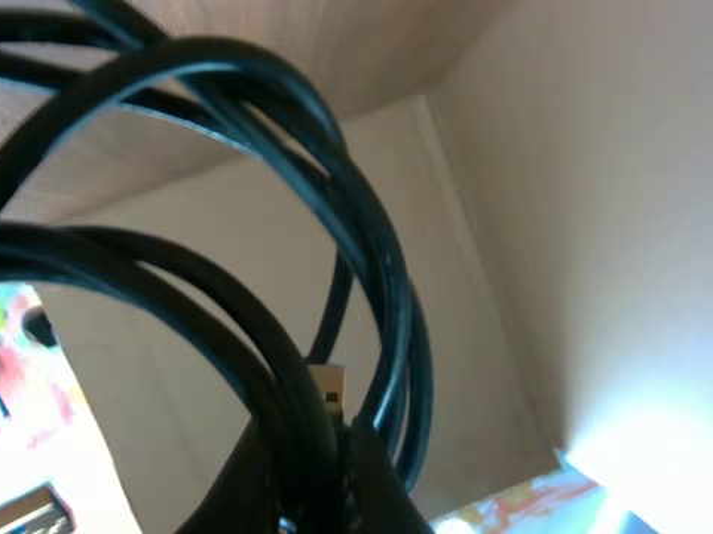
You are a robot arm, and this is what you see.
Operator: Is it the point at x=27, y=233 or the point at x=184, y=402 that's closer to the camera? Reply in plain English.
Robot: the point at x=27, y=233
Operator: Work out how far the point at x=658, y=126 is from the camera's viewpoint. Reply in plain English.
Robot: 17.7 inches.
Operator: Depth of the point at x=137, y=429 from the viewer? Reply in plain English.
Robot: Depth: 33.3 inches.
Operator: What's the distance to the point at x=21, y=155 from the camera position? Reply in plain English.
Robot: Roughly 3.0 inches.
